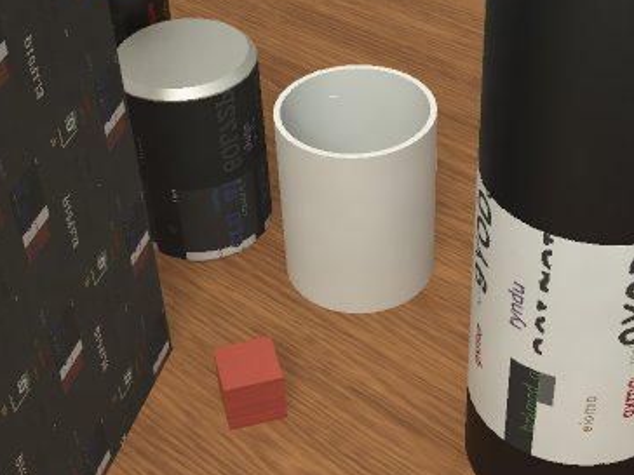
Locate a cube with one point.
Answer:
(249, 383)

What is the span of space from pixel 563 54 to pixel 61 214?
19.9cm

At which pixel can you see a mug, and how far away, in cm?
[361, 199], 54.5 cm

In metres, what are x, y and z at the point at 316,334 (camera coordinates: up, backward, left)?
(-0.048, -0.582, 0.000)

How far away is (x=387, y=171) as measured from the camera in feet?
1.76

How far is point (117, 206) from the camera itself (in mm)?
490

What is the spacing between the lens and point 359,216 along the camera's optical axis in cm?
55.1

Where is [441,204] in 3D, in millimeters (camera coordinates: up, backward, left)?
(18, -655, -70)

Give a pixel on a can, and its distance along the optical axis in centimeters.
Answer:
(197, 136), 57.1 centimeters

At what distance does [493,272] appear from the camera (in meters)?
0.43

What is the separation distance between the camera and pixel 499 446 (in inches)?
18.94

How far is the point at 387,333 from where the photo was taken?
0.58m

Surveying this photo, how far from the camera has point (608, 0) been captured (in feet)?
1.11

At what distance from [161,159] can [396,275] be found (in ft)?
0.43

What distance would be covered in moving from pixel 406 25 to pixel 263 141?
23.3 centimetres

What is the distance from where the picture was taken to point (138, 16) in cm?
61.3
